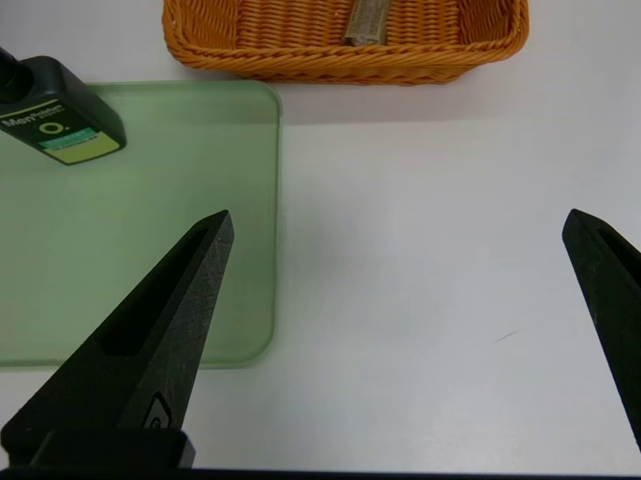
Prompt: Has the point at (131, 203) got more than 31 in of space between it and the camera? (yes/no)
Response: no

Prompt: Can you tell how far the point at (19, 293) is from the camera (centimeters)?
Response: Roughly 41 cm.

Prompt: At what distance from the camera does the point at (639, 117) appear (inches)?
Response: The point at (639, 117) sits about 16 in away.

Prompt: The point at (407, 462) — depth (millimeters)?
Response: Around 348 mm.

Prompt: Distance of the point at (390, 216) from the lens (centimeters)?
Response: Around 40 cm.

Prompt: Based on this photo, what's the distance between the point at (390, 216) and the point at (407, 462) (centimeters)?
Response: Just about 21 cm.

